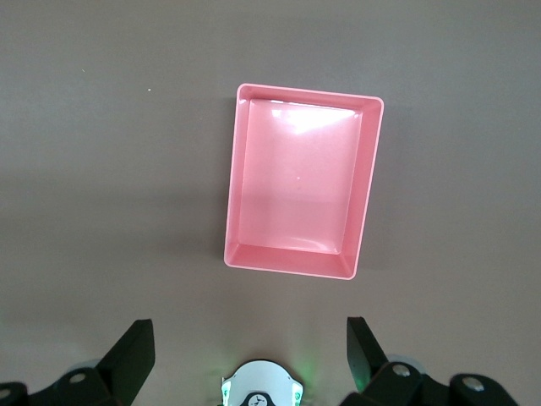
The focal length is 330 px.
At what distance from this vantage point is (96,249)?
0.71m

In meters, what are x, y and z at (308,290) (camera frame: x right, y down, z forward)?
(0.079, 0.187, 0.710)

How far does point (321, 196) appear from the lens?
66.5cm

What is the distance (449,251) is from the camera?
0.68 m

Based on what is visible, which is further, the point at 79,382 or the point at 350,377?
the point at 350,377

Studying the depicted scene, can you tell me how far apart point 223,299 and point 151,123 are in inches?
15.79

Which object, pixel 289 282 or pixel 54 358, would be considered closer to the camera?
pixel 289 282

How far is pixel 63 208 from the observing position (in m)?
0.70

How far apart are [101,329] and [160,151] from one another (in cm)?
44.5

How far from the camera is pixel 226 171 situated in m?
0.66

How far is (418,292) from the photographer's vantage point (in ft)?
2.30

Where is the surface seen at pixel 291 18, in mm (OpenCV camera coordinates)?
(34, -342, 596)

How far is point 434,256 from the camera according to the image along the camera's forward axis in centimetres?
68.1

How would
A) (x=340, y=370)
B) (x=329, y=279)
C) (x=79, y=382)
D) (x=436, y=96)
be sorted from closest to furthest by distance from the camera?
(x=79, y=382), (x=436, y=96), (x=329, y=279), (x=340, y=370)

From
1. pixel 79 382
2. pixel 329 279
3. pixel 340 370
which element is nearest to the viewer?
pixel 79 382

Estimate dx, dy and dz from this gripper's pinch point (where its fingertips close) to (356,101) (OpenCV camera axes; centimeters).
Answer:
(15.6, -23.7, 40.2)

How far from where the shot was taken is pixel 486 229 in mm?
664

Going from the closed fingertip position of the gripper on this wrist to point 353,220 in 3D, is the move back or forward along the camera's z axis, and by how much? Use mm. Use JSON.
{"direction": "forward", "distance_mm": 465}

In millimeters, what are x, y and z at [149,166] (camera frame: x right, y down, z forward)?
(-252, -78, 667)

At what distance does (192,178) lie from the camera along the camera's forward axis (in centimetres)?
66.9

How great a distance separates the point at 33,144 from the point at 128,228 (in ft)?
0.85

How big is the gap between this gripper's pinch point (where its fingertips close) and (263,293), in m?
0.57

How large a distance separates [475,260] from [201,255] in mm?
578

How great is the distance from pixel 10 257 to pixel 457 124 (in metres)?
0.99

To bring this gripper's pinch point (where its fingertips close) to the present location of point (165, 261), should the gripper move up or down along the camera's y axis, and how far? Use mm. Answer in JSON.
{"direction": "down", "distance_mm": 65}

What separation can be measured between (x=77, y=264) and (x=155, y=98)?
16.01 inches

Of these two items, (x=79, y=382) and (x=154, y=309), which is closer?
(x=79, y=382)
